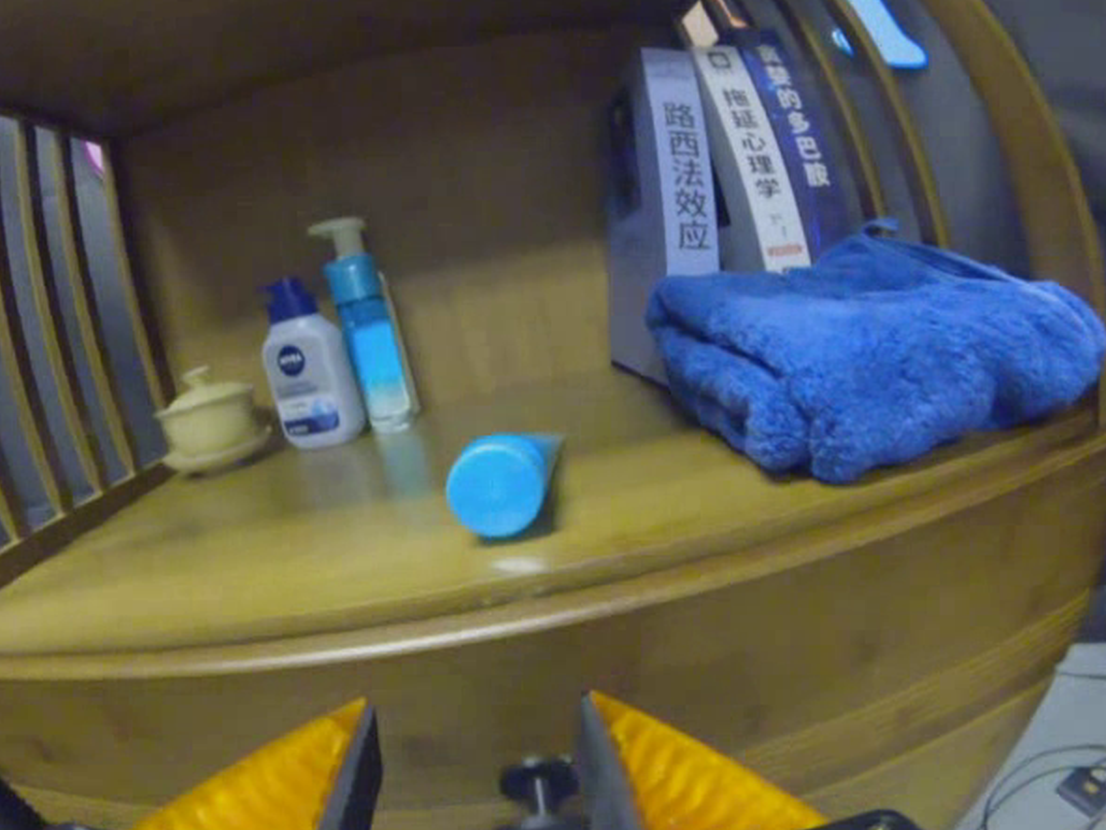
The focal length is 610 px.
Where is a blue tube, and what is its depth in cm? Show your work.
Pixel: (503, 483)
Edge pixels: (445, 482), (553, 491)
Span in pixels = sqrt((553 - 445)^2 + (491 - 482)^2) = 108 px
Physical span ≈ 3.4 cm
Depth = focal length * physical span / span in pixels = 610 * 3.4 / 108 = 19.2 cm
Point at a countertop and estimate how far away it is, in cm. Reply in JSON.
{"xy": [200, 572], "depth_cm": 21.9}
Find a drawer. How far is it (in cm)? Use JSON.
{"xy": [574, 675], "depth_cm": 16.3}
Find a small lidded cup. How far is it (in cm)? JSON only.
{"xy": [212, 419], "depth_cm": 41.4}
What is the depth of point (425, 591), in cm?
17.0
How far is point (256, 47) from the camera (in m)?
0.339
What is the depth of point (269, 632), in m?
0.169
